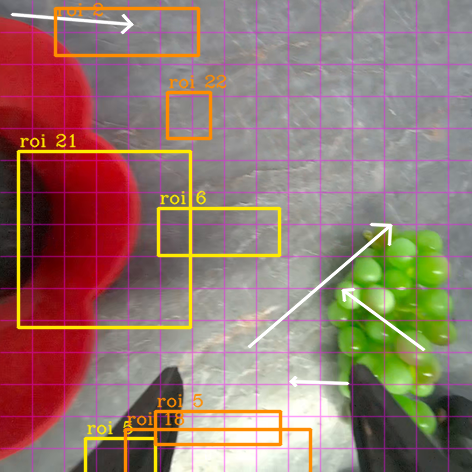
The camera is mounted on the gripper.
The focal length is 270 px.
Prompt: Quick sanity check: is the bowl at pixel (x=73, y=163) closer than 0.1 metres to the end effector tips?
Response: Nope.

